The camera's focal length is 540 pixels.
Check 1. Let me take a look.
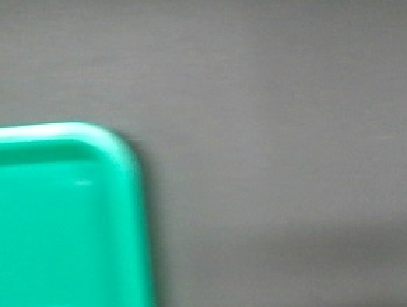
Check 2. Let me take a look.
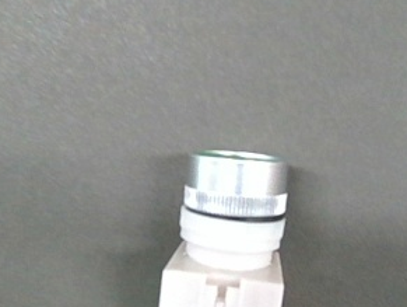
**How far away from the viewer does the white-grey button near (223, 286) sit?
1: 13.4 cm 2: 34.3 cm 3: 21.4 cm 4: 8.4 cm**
1

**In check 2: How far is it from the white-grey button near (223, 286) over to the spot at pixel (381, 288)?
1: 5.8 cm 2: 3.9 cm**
1

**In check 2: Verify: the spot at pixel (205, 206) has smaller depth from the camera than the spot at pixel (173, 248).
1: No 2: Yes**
2

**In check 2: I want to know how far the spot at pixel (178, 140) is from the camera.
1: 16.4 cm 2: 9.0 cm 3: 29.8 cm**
1

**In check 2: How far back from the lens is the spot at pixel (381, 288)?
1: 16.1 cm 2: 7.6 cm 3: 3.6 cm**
1

